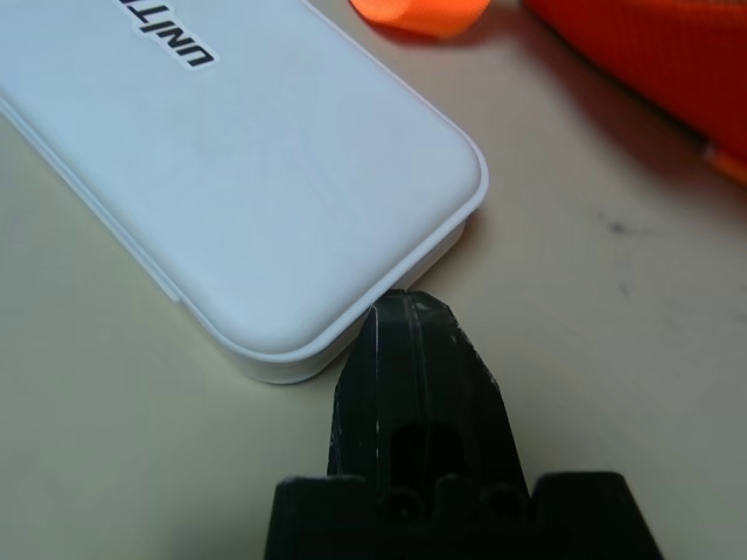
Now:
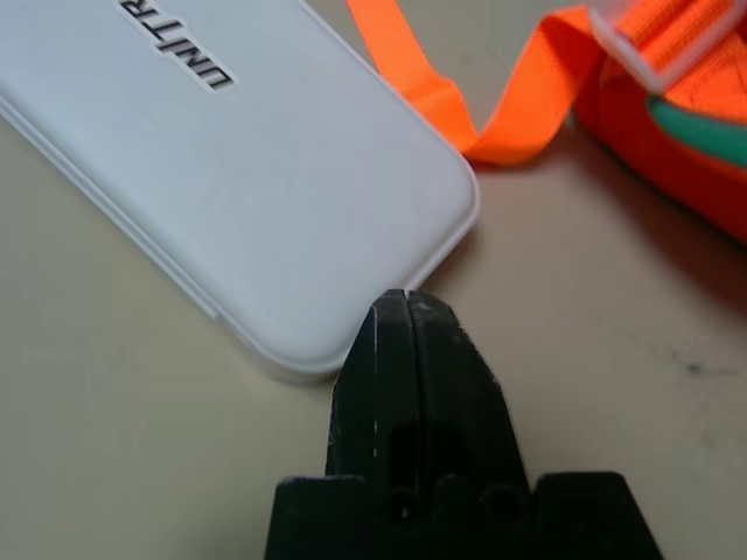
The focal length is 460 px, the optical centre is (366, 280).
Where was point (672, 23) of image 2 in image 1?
out of view
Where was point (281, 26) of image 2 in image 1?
out of view
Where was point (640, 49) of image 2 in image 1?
out of view
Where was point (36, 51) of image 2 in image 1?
out of view
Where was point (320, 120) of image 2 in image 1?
out of view
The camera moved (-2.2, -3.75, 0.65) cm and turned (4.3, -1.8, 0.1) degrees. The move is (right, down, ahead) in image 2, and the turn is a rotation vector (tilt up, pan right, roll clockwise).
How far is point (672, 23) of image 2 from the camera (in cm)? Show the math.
In image 1: out of view, so can't triangulate
Estimated depth ~ 13.9 cm
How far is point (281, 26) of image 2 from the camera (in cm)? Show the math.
In image 1: out of view, so can't triangulate
Estimated depth ~ 15.7 cm
